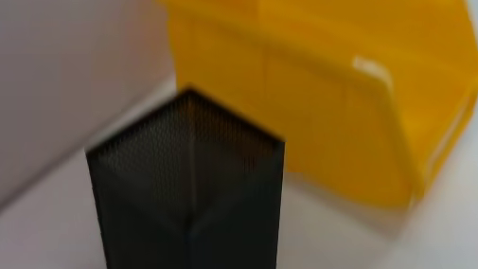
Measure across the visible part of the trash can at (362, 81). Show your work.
True size ≈ 24.0 cm
Edges: (168, 19), (470, 116)
Size in the image = √((470 - 168)² + (116 - 19)²) = 317 px
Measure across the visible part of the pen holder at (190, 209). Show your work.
True size ≈ 9.7 cm
Edges: (93, 191), (281, 191)
Size in the image = 281 - 93 = 188 px
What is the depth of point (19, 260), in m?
0.353
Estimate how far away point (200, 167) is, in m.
0.297
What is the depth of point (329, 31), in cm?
49.9
